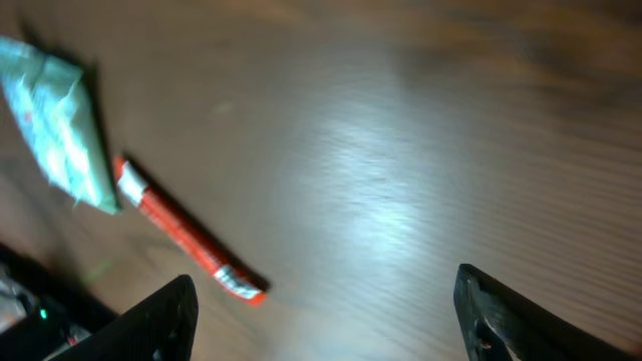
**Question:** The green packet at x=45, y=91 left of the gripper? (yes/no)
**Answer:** Yes

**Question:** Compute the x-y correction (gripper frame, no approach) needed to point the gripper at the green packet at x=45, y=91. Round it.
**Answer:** 19 centimetres left / 3 centimetres up.

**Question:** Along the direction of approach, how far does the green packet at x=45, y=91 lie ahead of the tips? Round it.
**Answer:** 15 centimetres.

